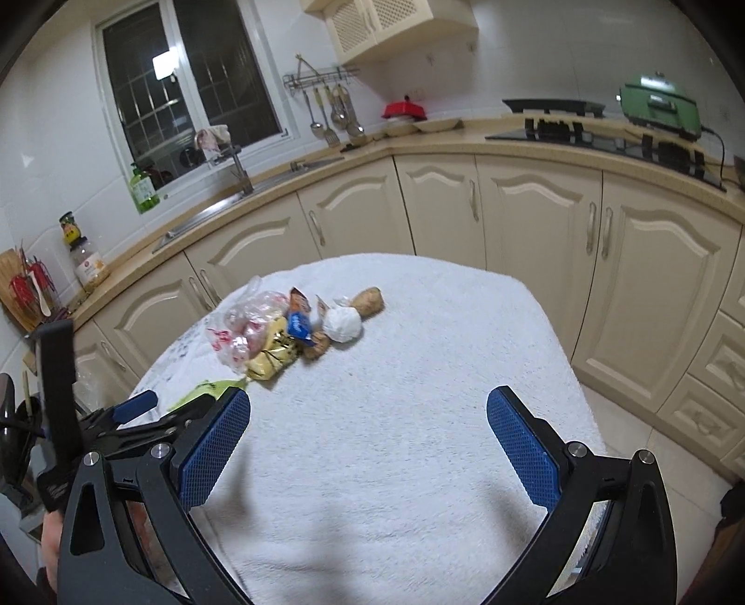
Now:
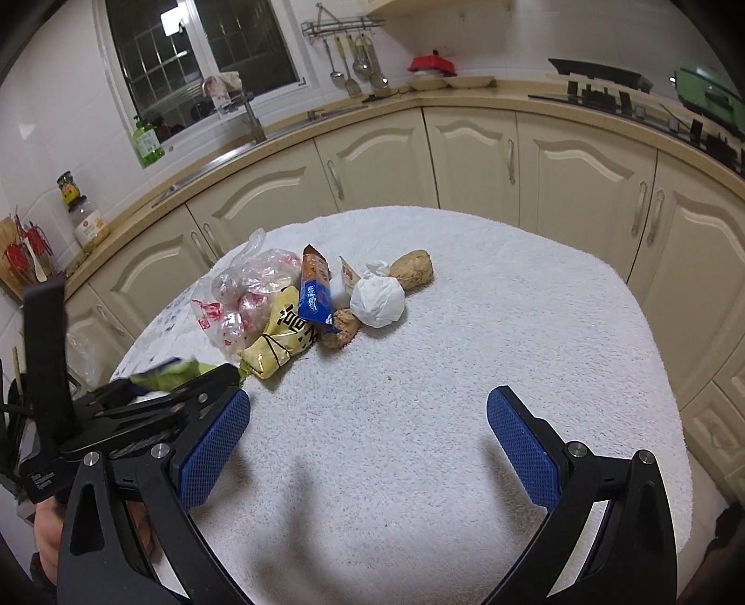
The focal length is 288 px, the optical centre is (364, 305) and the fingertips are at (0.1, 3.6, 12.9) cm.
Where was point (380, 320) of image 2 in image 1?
[343, 337]
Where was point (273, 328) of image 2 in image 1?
[270, 346]
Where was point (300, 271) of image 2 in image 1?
[288, 306]
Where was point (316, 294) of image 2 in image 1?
[300, 321]
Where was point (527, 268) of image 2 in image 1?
[455, 293]
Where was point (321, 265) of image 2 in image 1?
[303, 301]
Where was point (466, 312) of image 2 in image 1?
[406, 328]
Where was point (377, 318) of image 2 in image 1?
[341, 335]
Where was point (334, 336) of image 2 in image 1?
[312, 348]
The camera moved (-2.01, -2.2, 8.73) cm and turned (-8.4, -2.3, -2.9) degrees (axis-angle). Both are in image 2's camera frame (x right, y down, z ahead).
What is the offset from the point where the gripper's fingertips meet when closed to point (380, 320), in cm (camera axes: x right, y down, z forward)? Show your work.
Same point in image 1: (343, 337)
Lens distortion: small
Corrected for the turn = (343, 337) rotated by (8.4, 2.3, 2.9) degrees = (354, 294)
Shift in x = 354 - 380 = -26 px
Pixels from centre = 354 - 364 = -10 px
Depth = (focal length * move right - pixels from centre * move ahead) / shift = (288 * (-2.01) - (-10) * 8.73) / (-26) = (-578.88 - (-87.3)) / (-26) = -491.58 / (-26) = 18.9 cm
Right of the camera = (x - centre x) * depth / focal length = (380 - 364) * 18.9 / 288 = 1.0 cm
Down from the camera = (y - centre y) * depth / focal length = (320 - 305) * 18.9 / 288 = 1.0 cm
Offset = (right, down, depth) - fingertips = (1.0, 1.0, 18.9) - (0.1, 3.6, 12.9) = (0.9, -2.6, 6.0) cm
Between the fingers? no
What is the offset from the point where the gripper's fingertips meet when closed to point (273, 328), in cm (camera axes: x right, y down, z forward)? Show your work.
Same point in image 1: (270, 346)
Lens distortion: small
Corrected for the turn = (270, 346) rotated by (8.4, 2.3, 2.9) degrees = (283, 299)
Shift in y = 299 - 328 = -29 px
Pixels from centre = 299 - 305 = -6 px
Depth = (focal length * move down - pixels from centre * move ahead) / shift = (288 * (-2.2) - (-6) * 8.73) / (-29) = (-633.6 - (-52.38)) / (-29) = -581.22 / (-29) = 20.0 cm
Right of the camera ~ -6.6 cm
Down from the camera ~ 1.7 cm
Offset = (right, down, depth) - fingertips = (-6.6, 1.7, 20.0) - (0.1, 3.6, 12.9) = (-6.7, -1.9, 7.1) cm
Between the fingers? no
